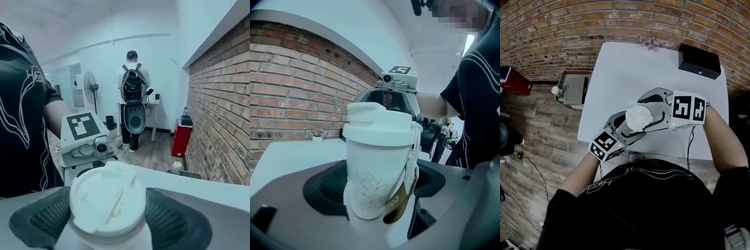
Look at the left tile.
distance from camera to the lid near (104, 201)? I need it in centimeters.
About 8.7 centimeters

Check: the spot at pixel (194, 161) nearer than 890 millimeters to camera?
No

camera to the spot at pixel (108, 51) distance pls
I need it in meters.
About 2.241 meters

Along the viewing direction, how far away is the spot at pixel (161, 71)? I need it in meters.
About 2.066 meters

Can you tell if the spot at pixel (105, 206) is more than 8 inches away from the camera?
No

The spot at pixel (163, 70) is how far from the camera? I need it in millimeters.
About 2043 millimeters

